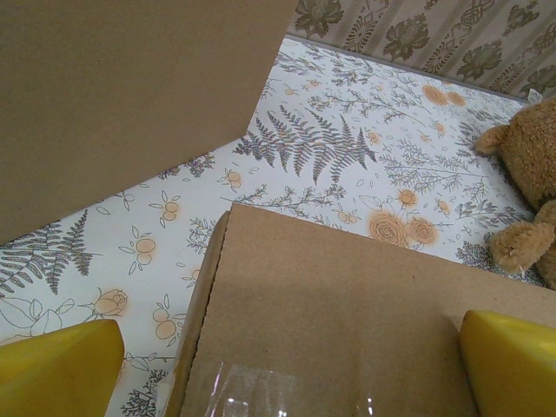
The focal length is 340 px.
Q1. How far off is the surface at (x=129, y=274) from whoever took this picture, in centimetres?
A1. 23.0 centimetres from the camera.

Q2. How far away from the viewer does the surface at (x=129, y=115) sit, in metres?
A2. It's 0.195 metres away.

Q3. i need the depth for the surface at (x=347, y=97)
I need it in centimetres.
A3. Estimated at 41.1 centimetres.

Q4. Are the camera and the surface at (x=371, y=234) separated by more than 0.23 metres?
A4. yep

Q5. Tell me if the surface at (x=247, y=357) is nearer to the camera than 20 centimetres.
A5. yep

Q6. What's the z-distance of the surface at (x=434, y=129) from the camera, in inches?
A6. It's about 17.1 inches away.

